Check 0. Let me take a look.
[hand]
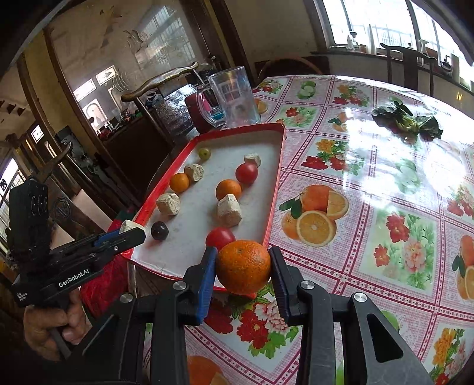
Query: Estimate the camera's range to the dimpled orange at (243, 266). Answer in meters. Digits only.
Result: 0.099
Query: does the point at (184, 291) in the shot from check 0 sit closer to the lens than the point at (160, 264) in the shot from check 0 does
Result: yes
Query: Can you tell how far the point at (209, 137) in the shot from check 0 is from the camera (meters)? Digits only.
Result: 0.380
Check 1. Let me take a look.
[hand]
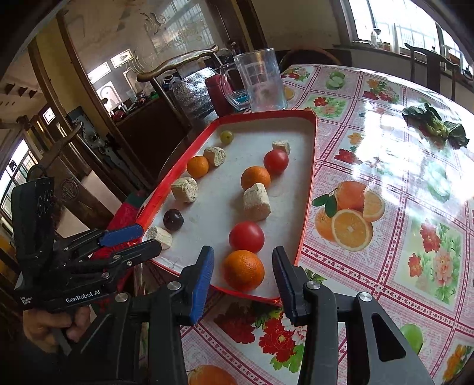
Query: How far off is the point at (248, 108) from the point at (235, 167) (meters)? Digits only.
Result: 0.177
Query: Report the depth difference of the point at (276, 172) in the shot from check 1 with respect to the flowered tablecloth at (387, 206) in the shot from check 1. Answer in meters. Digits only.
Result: 0.069
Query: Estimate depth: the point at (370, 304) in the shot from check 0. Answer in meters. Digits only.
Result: 0.057
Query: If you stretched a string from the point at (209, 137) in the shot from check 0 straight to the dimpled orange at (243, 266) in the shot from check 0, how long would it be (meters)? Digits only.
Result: 0.343
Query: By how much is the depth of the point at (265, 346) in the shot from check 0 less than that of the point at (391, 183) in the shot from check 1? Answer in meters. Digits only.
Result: 0.046
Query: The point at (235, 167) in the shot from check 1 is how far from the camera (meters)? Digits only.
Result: 0.270
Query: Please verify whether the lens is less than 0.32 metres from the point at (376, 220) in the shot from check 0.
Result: yes
